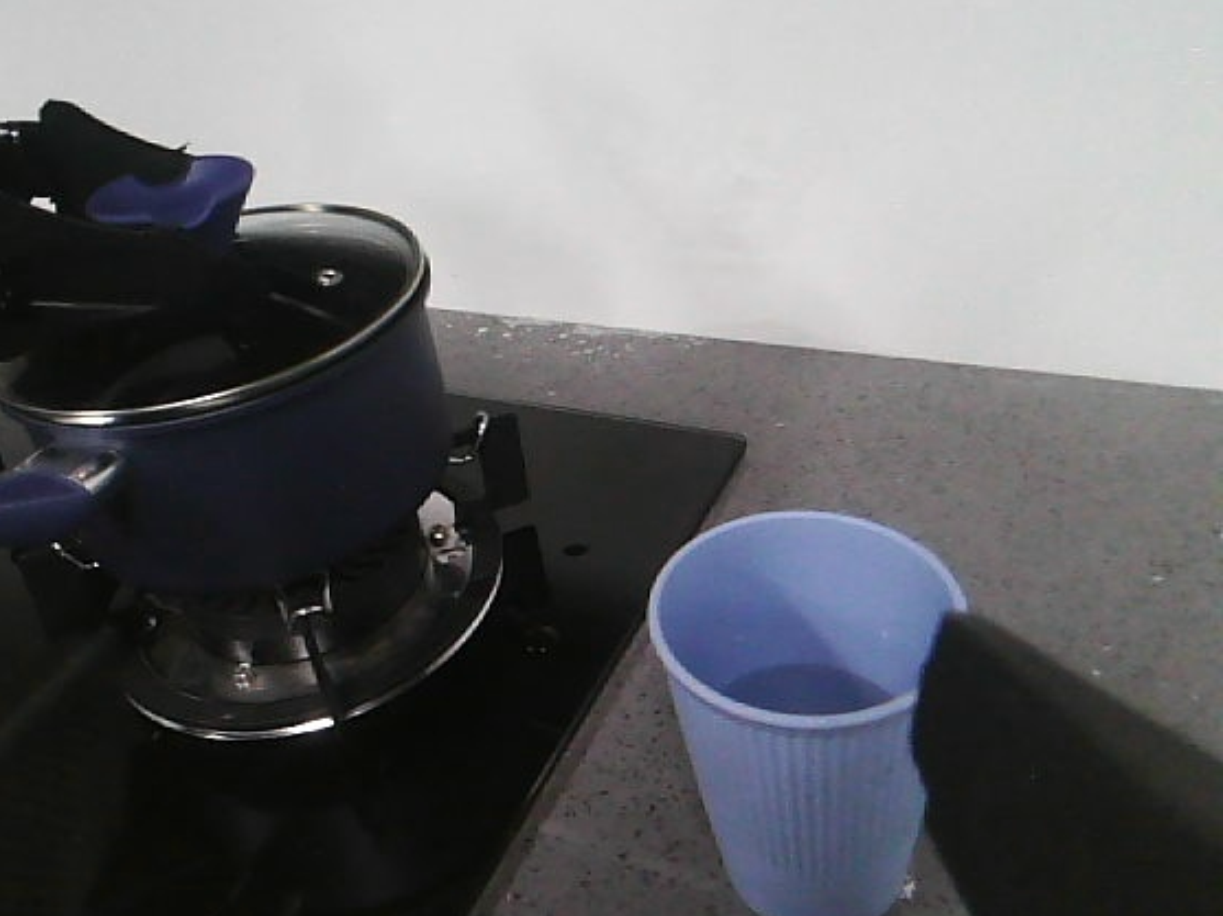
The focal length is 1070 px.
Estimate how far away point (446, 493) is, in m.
0.499
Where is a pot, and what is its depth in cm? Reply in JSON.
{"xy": [236, 449], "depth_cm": 35.7}
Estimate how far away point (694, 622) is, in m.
0.315
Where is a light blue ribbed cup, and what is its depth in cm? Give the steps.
Pixel: (795, 620)
Edges: (746, 901), (826, 516)
Apparent span = √((826 − 746)² + (901 − 516)²) = 393 px
Real span ≈ 11.8 cm
Depth = focal length × real span ÷ apparent span = 1070 × 11.8 ÷ 393 = 32.1 cm
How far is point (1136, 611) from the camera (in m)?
0.410
